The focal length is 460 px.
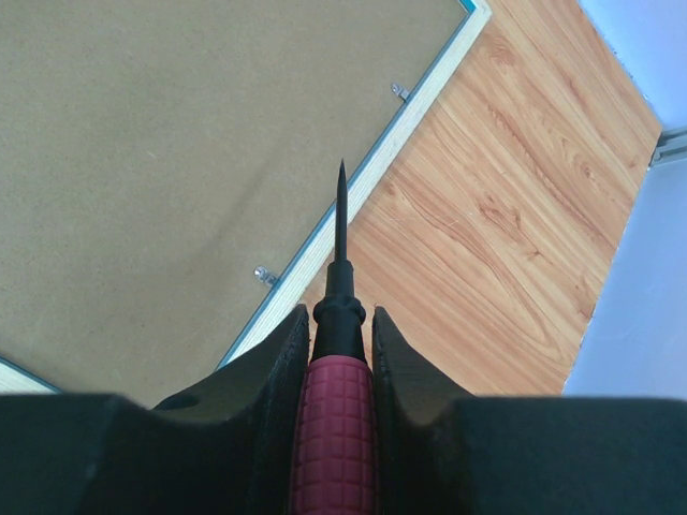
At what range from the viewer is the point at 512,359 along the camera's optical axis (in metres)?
0.404

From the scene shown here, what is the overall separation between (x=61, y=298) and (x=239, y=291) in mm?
94

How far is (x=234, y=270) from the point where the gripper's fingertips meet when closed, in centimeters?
15.3

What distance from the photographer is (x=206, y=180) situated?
11.12 inches

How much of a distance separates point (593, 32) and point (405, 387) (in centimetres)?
56.4

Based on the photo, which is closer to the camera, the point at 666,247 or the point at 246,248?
the point at 246,248

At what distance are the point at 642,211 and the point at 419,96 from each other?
0.381m

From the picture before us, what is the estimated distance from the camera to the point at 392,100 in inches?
14.18

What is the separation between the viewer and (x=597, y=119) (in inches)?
19.27

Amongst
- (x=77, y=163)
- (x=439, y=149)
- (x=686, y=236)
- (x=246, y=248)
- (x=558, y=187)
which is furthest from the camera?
(x=686, y=236)

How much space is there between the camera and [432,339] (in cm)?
36.4

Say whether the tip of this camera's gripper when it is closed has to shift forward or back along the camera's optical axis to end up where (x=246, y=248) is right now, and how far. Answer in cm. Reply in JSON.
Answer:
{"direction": "forward", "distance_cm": 14.3}

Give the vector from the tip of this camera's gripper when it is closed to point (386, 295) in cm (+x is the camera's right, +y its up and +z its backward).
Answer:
(3.4, -1.0, -19.8)

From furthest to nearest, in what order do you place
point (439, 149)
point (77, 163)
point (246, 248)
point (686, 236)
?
1. point (686, 236)
2. point (439, 149)
3. point (246, 248)
4. point (77, 163)

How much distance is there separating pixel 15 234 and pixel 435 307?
0.277 meters

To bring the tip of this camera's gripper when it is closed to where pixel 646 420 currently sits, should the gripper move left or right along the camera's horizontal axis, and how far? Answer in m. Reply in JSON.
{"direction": "right", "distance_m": 0.022}

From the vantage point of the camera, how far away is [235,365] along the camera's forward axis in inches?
3.80

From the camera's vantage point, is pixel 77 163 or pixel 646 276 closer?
pixel 77 163

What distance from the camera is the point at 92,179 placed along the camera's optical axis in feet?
0.831

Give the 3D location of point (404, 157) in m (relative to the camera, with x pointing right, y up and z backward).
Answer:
(0.048, 0.079, -0.363)

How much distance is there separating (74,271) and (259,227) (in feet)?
0.344

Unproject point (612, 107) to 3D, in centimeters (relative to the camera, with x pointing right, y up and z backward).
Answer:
(30.4, 16.9, -50.6)

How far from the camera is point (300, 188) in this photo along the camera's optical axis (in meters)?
0.314

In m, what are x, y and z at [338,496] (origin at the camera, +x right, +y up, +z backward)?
(-0.001, -0.048, -0.093)

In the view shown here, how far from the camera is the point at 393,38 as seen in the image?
0.366 metres

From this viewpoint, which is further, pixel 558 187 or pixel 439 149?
pixel 558 187

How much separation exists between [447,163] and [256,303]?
0.656ft
